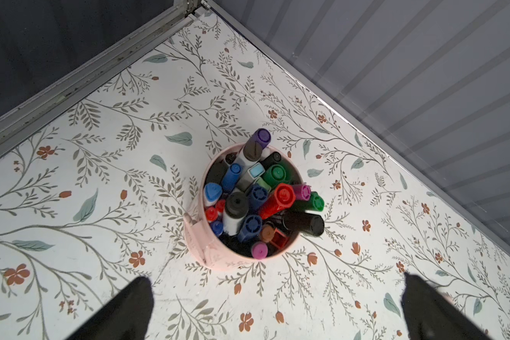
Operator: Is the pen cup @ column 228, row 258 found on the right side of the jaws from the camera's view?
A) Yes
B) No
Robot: B
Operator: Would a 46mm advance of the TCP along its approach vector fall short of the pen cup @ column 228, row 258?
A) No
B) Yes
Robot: B
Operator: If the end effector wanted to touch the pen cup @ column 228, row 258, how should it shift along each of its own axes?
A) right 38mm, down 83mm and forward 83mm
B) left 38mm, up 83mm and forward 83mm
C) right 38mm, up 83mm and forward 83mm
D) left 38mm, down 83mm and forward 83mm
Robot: D
